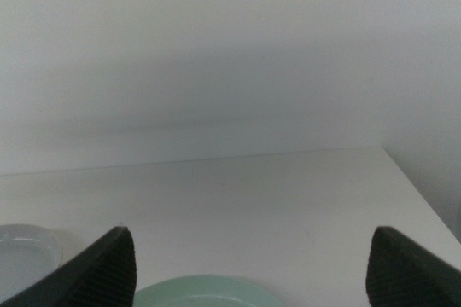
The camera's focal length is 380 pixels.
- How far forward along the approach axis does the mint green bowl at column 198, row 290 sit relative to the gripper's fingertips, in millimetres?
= 191
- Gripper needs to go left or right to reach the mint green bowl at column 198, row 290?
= left
